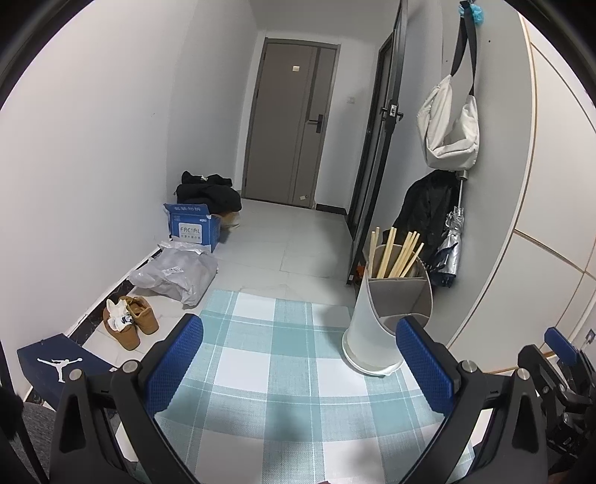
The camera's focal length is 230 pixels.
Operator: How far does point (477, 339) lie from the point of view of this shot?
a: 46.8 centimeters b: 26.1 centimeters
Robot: a: 46.8 centimeters
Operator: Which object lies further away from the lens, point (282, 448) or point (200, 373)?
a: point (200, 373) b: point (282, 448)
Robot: a: point (200, 373)
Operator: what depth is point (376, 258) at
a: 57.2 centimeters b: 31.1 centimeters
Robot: b: 31.1 centimeters
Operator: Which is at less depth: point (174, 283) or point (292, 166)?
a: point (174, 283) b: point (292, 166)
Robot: a: point (174, 283)
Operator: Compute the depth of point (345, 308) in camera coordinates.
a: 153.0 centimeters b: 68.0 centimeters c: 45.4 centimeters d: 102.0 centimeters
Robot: c: 45.4 centimeters
